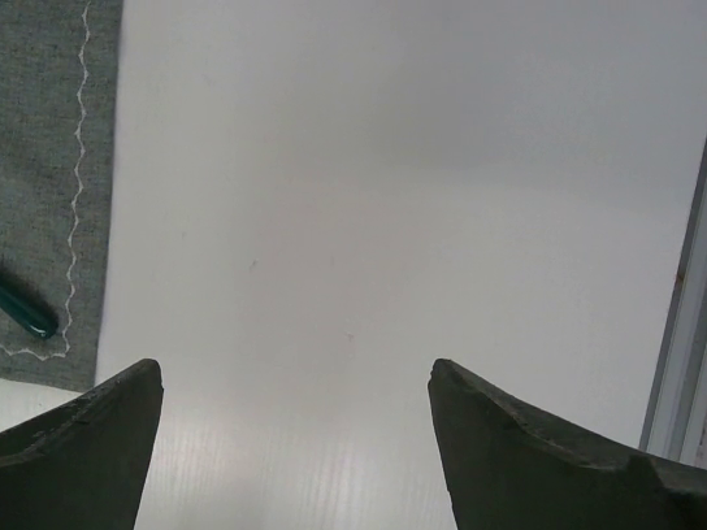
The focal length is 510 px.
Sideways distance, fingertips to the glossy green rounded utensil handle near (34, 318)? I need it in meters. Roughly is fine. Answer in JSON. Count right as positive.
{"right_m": -0.16}
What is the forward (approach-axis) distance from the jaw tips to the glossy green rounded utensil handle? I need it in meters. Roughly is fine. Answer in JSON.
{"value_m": 0.12}
